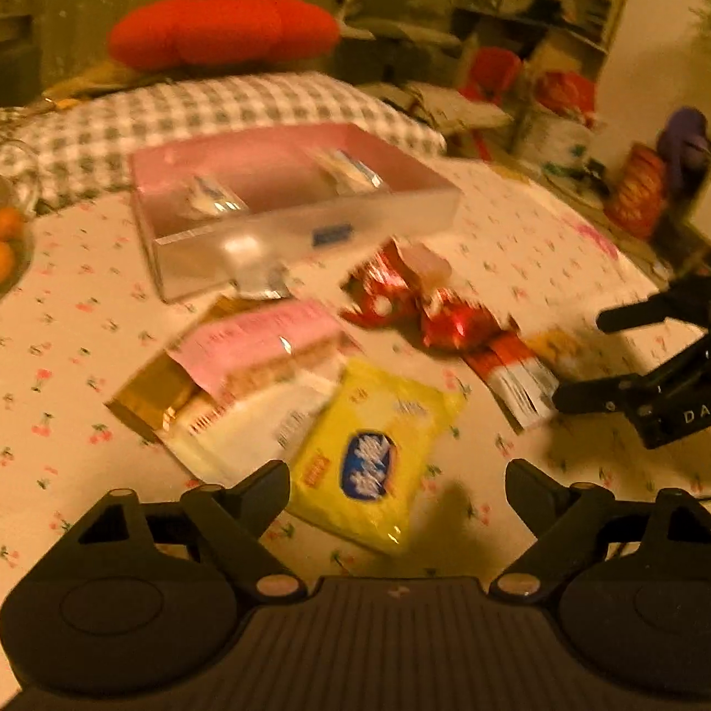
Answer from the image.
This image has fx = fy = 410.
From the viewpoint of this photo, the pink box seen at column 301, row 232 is 26.2 cm away.
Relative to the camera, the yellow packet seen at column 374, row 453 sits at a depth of 17.4 cm.
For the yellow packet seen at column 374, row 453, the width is 5.2 cm.
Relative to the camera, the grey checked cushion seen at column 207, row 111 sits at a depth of 34.3 cm.
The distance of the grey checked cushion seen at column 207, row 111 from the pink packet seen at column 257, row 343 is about 33.9 cm.
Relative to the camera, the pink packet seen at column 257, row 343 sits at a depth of 18.6 cm.
